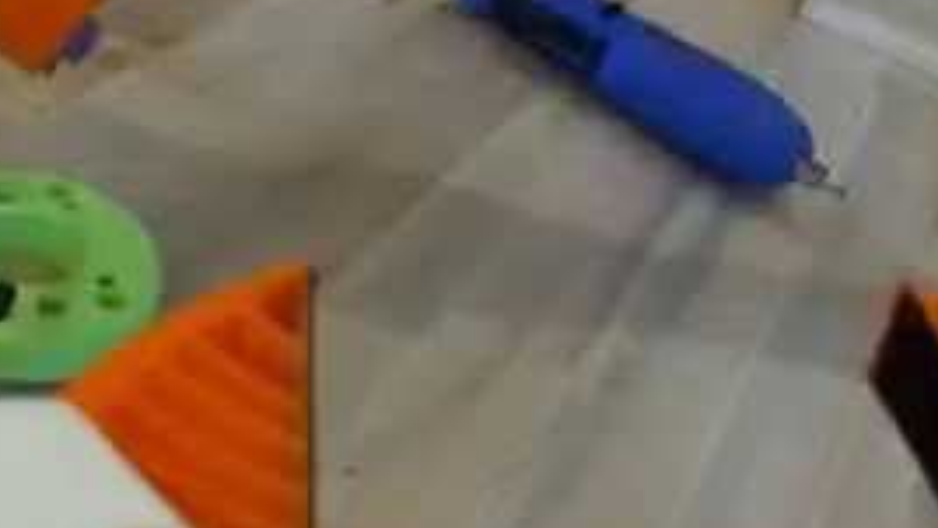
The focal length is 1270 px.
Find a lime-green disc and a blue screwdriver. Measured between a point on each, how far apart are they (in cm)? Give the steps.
Lime-green disc: at (15, 253), depth ≈ 42.3 cm
Blue screwdriver: at (684, 96), depth ≈ 59.0 cm
Gap in the image plane ≈ 28.2 cm
Depth gap = 59.0 - 42.3 = 16.7 cm
Straight-line distance = √(gap in the image plane² + depth gap²) = √(28.2² + 16.7²) = 32.8 cm
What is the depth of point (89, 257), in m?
0.413
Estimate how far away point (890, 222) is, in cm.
60.8
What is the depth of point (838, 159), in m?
0.649
